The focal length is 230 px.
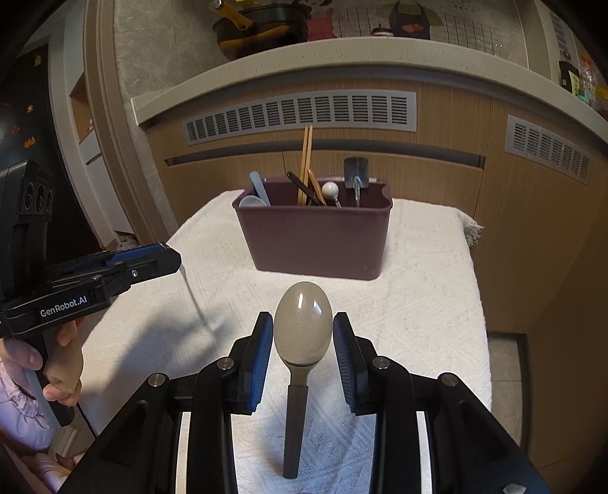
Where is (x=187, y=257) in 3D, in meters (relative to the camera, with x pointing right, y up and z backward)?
(-0.206, 0.001, -0.386)

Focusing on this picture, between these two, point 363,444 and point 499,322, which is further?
point 499,322

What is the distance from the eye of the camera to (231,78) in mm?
382

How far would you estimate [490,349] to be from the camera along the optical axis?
612 millimetres

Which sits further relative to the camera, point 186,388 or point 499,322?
point 499,322

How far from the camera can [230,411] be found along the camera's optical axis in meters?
0.066

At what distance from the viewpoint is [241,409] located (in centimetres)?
6.7

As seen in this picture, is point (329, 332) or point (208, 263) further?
point (208, 263)

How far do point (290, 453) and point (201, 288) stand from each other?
0.278 m

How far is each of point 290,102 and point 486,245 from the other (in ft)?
1.802

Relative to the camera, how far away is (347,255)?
0.278 meters

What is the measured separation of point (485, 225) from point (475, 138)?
0.198 meters

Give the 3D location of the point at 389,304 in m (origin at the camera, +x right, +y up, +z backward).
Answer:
(0.104, -0.055, -0.262)

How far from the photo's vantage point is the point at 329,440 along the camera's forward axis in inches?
6.15

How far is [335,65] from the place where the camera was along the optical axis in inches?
12.59

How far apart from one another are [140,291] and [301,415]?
1.185ft

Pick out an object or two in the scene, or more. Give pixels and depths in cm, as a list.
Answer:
- maroon utensil caddy (319, 239): 27.2 cm

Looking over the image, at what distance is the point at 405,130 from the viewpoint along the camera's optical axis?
36.9cm
